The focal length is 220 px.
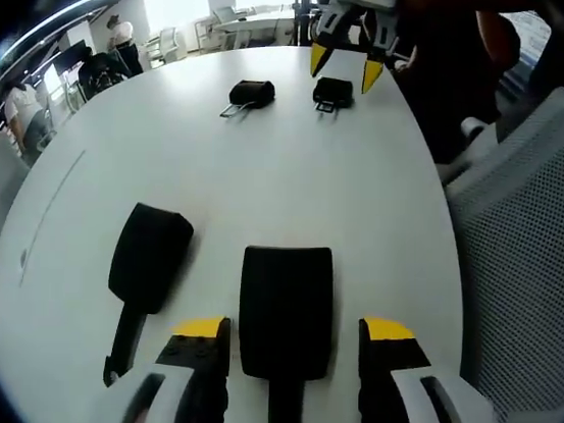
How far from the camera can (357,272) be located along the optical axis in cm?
13.5

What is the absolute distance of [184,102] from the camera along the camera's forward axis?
286 mm

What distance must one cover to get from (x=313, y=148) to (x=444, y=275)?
6.40 inches

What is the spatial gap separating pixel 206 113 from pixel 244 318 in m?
0.254

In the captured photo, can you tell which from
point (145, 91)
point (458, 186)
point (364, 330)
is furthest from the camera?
point (145, 91)

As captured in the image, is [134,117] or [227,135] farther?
[134,117]

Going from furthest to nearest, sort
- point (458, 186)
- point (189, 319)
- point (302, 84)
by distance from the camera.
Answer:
point (302, 84)
point (458, 186)
point (189, 319)

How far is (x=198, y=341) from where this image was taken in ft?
0.244

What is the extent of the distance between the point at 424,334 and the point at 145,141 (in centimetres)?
35.9

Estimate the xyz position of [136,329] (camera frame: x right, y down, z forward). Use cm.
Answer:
(-10.9, 8.6, 11.4)

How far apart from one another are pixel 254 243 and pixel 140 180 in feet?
0.502

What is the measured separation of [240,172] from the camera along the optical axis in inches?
7.46

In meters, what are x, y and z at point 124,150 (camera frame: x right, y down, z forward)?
(-0.220, -0.086, 0.235)

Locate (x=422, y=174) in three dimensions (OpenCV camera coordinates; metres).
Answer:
(0.138, -0.037, 0.178)

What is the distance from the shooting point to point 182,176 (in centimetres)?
19.3

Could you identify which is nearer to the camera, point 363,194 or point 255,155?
point 363,194

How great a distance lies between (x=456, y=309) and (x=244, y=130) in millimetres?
262

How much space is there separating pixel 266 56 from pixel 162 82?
0.244 meters

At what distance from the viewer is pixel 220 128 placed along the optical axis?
0.755 ft

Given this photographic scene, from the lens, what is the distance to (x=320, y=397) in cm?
9.2

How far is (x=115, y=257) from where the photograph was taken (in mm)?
119

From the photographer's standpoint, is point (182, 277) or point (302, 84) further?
point (302, 84)

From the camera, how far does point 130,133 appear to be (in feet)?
0.853
